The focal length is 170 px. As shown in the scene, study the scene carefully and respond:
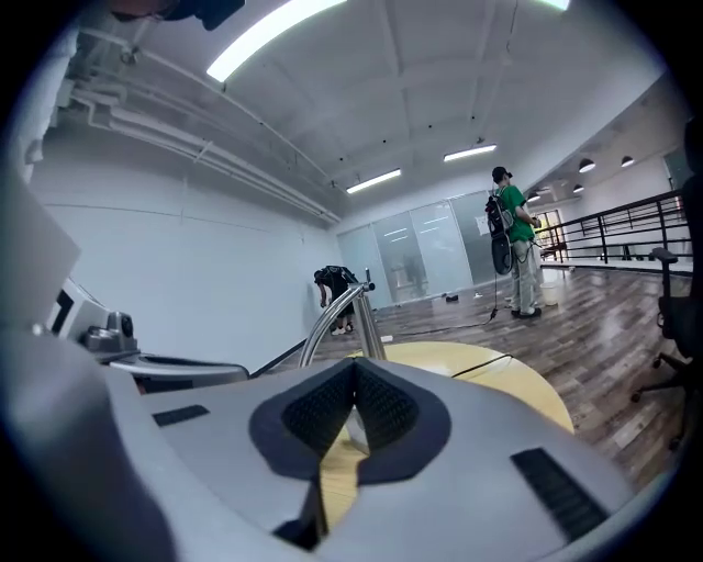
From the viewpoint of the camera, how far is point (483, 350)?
1.142 feet

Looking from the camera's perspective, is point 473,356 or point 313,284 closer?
point 473,356

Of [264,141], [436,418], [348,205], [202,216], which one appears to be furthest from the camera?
[348,205]

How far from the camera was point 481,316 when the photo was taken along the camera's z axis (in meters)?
2.05

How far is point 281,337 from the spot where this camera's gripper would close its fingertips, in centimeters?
294.3

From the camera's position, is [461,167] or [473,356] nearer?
[473,356]

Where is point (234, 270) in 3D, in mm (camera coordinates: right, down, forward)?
(-1725, -94, 2132)

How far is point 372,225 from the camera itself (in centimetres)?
469.4

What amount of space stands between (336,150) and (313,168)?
70.2 centimetres

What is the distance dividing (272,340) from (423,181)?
17.062 feet

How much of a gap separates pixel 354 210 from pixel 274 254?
294.6cm

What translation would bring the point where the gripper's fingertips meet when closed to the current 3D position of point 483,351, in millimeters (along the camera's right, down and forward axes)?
(349, 142, 238)

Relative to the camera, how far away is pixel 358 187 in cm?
346.9

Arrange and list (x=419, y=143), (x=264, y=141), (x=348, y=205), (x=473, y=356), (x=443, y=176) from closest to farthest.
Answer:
(x=473, y=356), (x=264, y=141), (x=419, y=143), (x=443, y=176), (x=348, y=205)

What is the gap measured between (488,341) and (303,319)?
303.4cm

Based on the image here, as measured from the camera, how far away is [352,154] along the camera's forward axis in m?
3.47

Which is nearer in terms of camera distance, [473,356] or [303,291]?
[473,356]

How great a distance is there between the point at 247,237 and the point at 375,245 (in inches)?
129.44

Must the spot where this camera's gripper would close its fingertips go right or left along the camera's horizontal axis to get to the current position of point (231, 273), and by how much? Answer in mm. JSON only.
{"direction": "left", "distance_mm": 1735}

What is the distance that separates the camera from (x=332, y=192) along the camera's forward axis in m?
4.72

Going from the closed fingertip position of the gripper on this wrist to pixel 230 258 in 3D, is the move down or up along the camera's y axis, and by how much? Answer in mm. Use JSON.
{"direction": "up", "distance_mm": 325}

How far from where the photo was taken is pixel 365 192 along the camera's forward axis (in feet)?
15.39

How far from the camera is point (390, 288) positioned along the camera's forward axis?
4.58 metres

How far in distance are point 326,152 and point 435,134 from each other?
8.323 ft

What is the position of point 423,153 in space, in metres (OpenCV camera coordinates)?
(1.851, -3.237, 3.541)

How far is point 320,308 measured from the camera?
12.454 feet

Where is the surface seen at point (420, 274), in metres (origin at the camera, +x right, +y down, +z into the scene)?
(1.811, -0.055, 4.251)
